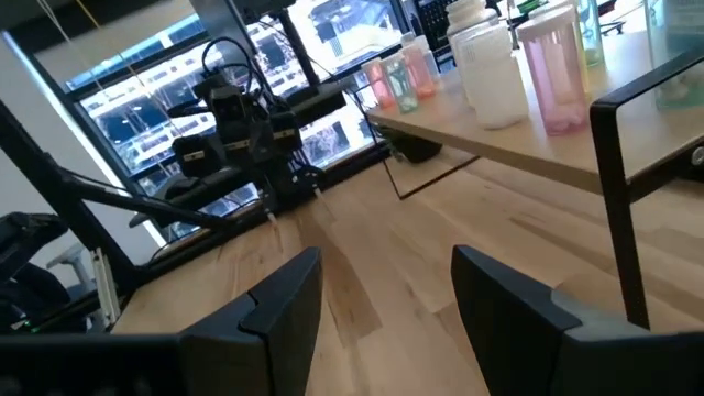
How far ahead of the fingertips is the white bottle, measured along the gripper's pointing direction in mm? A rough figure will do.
144 mm
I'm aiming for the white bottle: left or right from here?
right
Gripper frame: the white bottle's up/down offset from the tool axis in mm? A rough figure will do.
up 55 mm
